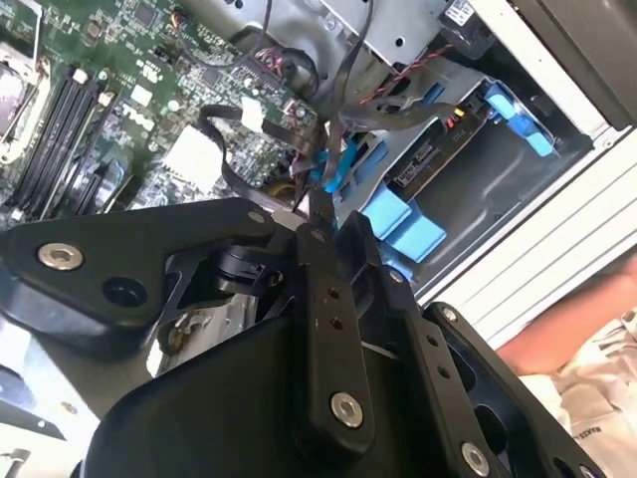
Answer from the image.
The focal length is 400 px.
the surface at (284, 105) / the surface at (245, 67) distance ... 4 cm.
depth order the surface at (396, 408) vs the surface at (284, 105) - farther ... The surface at (284, 105).
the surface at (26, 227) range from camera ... 7 cm.
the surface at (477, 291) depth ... 48 cm.
